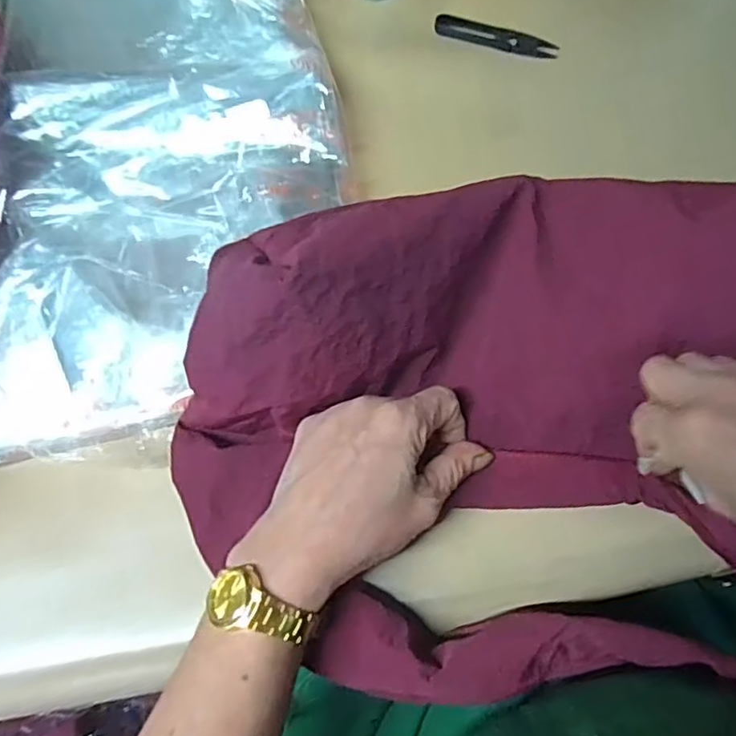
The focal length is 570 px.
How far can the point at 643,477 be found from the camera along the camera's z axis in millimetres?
319

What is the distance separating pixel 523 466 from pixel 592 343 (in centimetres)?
8.4

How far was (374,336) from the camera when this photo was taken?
12.09 inches

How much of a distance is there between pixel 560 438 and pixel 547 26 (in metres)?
0.353

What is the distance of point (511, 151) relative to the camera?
40.7 cm

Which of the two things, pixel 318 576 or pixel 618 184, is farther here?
pixel 618 184

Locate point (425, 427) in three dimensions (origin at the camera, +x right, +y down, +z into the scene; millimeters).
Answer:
(33, 29, 304)

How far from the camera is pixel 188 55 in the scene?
0.423 meters

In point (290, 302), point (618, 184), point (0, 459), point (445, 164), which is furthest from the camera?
point (445, 164)

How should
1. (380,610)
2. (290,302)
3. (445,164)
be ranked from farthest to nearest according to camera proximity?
1. (445,164)
2. (380,610)
3. (290,302)

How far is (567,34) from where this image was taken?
43.7cm

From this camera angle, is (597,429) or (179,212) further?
(179,212)

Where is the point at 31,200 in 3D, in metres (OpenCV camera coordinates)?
(-0.204, -0.108, 0.385)

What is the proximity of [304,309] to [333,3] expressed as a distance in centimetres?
34.2

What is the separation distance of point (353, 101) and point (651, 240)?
25.2cm

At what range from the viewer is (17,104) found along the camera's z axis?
39.6 cm

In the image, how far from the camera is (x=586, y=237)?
1.051 ft

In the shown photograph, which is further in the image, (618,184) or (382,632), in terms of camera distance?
(618,184)

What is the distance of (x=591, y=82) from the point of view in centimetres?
41.7

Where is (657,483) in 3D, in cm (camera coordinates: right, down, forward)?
(16.8, 6.5, 31.6)

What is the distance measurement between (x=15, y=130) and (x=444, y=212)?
0.290m

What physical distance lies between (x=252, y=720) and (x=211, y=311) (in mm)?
177

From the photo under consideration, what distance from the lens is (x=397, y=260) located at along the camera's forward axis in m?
0.291
